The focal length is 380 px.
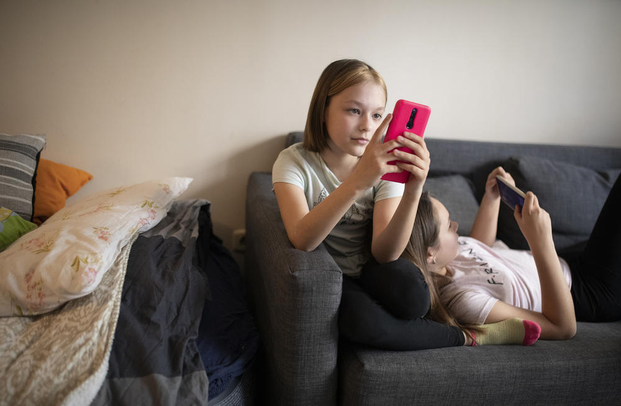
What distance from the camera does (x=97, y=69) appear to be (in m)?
1.55

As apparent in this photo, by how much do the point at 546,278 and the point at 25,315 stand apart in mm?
1276

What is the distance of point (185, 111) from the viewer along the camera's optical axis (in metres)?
1.64

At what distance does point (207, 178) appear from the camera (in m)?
1.73

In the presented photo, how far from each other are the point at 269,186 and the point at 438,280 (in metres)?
0.71

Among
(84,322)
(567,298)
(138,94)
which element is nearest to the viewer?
(84,322)

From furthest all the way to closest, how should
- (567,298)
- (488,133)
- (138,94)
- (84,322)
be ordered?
(488,133)
(138,94)
(567,298)
(84,322)

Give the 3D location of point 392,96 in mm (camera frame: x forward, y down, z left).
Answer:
(1775, -496, -379)

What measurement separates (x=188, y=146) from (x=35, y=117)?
1.99 ft

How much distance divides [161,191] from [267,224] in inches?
17.7

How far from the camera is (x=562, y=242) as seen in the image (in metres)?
1.59

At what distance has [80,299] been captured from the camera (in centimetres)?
84

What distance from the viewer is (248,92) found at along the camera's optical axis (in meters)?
1.66

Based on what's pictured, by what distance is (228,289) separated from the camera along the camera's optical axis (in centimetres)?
128

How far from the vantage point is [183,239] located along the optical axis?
1.22 meters

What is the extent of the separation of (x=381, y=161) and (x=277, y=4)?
1.09 metres

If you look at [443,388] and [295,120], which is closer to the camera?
[443,388]

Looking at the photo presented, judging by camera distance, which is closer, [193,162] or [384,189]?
[384,189]

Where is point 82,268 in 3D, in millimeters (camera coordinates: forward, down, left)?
(821, 141, 489)

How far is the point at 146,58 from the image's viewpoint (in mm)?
1564

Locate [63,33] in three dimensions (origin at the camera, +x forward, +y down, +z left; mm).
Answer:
(1502, -664, 972)

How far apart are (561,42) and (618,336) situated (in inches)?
57.0

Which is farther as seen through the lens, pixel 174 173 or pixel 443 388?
pixel 174 173
